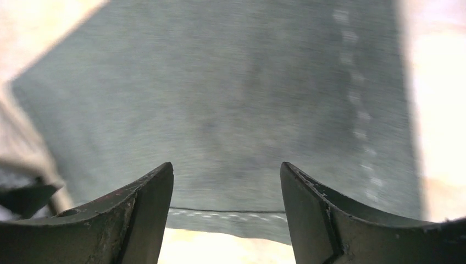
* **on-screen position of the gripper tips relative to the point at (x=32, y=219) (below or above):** above
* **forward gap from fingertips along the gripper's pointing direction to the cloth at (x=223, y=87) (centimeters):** 7
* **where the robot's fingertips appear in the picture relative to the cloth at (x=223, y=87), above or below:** below
